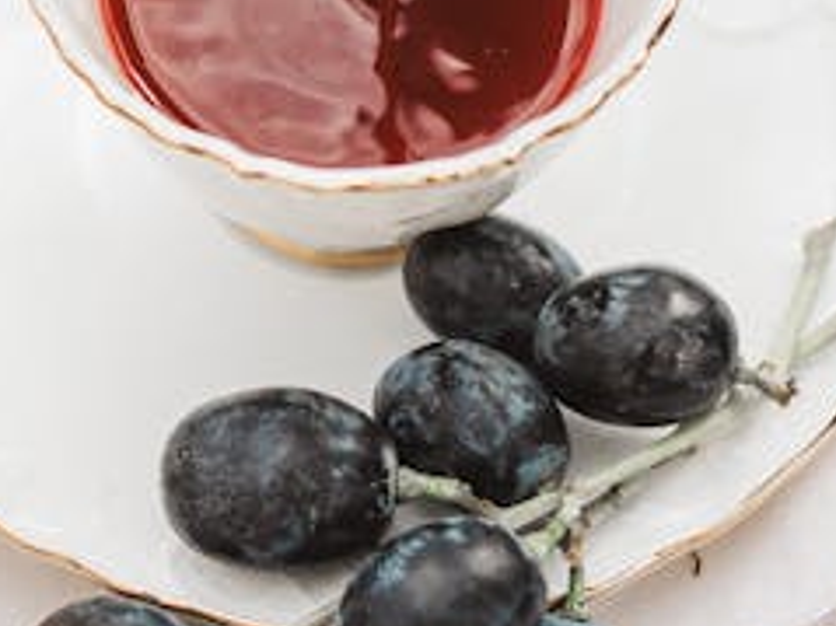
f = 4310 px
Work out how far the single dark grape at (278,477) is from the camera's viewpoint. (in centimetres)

52.8 cm

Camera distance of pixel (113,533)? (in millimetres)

548 mm

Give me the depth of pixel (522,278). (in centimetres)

55.0 cm

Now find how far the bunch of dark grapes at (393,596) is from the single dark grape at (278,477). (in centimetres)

2.3 cm

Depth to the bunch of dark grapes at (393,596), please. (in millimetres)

514 mm

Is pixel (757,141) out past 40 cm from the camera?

yep

